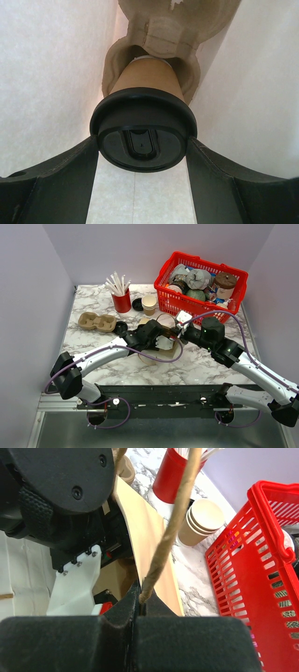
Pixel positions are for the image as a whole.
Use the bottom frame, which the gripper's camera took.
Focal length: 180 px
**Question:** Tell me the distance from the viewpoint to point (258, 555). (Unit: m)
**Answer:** roughly 0.329 m

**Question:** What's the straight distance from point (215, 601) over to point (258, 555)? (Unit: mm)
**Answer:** roughly 193 mm

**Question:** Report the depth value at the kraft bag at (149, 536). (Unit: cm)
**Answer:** roughly 17.5 cm

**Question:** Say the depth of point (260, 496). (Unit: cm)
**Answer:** roughly 30.9 cm

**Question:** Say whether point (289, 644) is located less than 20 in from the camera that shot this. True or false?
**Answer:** true

